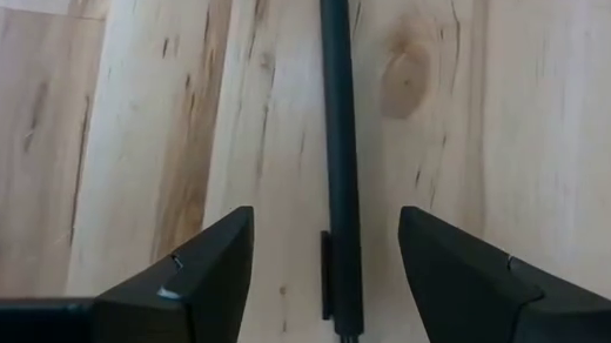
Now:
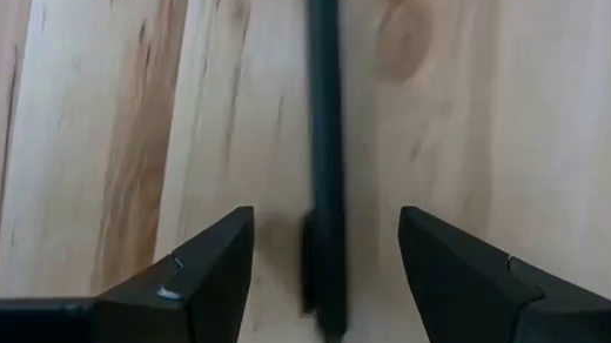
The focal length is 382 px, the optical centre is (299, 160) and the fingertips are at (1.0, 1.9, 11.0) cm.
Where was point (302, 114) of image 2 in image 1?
[321, 145]
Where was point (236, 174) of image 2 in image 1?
[266, 199]
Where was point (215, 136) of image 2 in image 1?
[248, 166]
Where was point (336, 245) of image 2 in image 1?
[352, 258]
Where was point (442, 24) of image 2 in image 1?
[438, 69]
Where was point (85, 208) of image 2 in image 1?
[139, 229]
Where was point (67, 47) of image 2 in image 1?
[128, 97]
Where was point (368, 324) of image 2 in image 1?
[383, 328]
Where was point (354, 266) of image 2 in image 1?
[368, 276]
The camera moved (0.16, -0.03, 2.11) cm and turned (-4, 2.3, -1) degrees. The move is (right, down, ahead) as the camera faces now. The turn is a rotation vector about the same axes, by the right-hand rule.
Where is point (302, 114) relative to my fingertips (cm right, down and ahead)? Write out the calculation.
Match in image 1: (321, 145)
Lens distortion: small
With the camera's turn undone = (321, 145) rotated by (4, -2.3, 1) degrees = (306, 118)
Disparity in x = 306 − 302 = 4 px, too small to triangulate
Estimated depth ≈ 11.6 cm
Right of the camera = (x − centre x) × depth ÷ focal length = (302 − 299) × 11.6 ÷ 382 = 0.1 cm
Down from the camera = (y − centre y) × depth ÷ focal length = (114 − 160) × 11.6 ÷ 382 = -1.4 cm
From the fingertips = (right, down, depth) − fingertips = (0.1, -1.4, 11.6) − (1.0, 1.9, 11.0) = (-0.9, -3.3, 0.6) cm
Between the fingers? no
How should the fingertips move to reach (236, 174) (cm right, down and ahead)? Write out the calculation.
Match in image 1: (266, 199)
Lens distortion: small
With the camera's turn undone = (266, 199) rotated by (4, -2.3, 1) degrees = (250, 172)
Disparity in x = 250 − 236 = 14 px
Pixels from centre = 250 − 299 = -49 px
Depth = (focal length × move right − pixels from centre × move ahead) ÷ disparity = (382 × 0.16 − (-49) × 2.11) ÷ 14 = (61.12 − (-103.39)) ÷ 14 = 164.51 ÷ 14 = 11.8 cm
Right of the camera = (x − centre x) × depth ÷ focal length = (236 − 299) × 11.8 ÷ 382 = -1.9 cm
Down from the camera = (y − centre y) × depth ÷ focal length = (174 − 160) × 11.8 ÷ 382 = 0.4 cm
From the fingertips = (right, down, depth) − fingertips = (-1.9, 0.4, 11.8) − (1.0, 1.9, 11.0) = (-2.9, -1.5, 0.8) cm
Between the fingers? maybe
